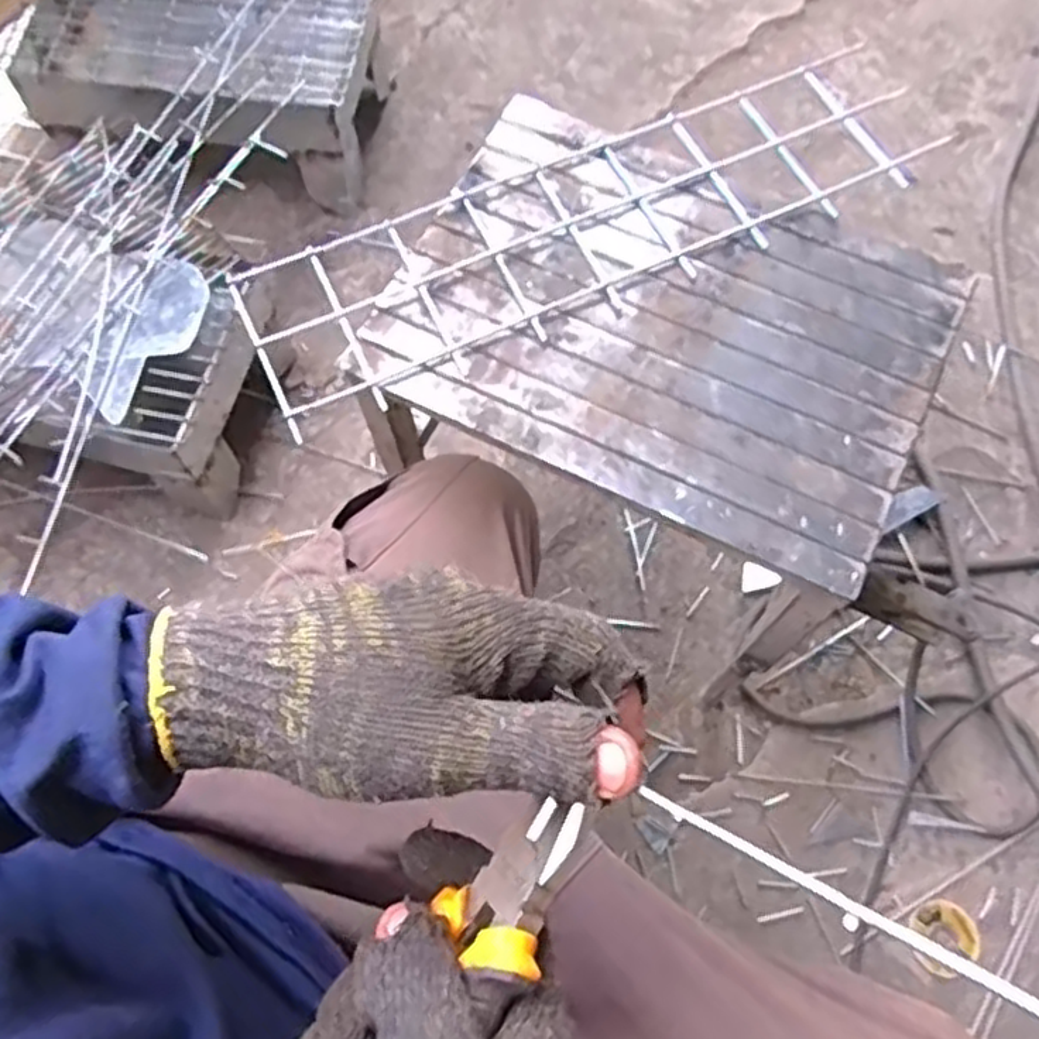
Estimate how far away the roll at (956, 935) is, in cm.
80.2
